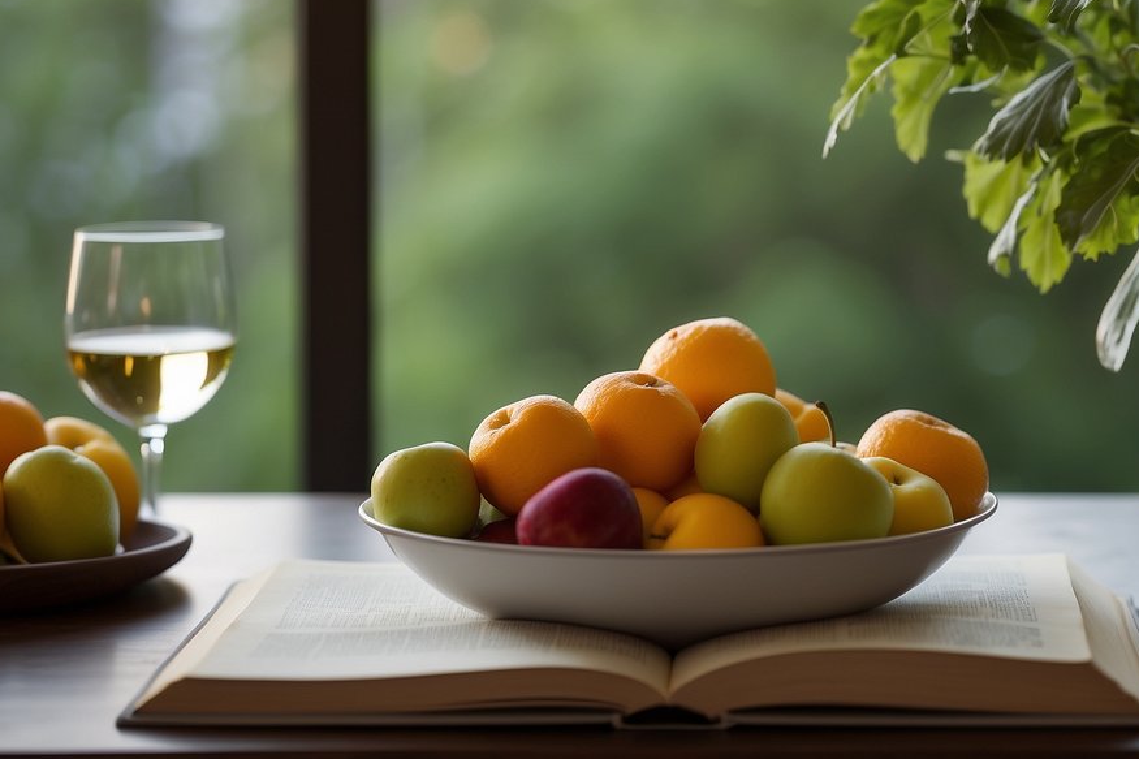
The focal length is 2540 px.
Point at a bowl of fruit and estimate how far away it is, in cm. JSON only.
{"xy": [684, 501], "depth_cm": 111.6}
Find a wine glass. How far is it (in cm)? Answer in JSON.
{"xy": [149, 327], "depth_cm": 133.0}
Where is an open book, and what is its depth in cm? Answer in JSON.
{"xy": [615, 676], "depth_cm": 105.0}
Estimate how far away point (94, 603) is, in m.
1.248
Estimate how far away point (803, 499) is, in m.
1.092
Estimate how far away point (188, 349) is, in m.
1.333
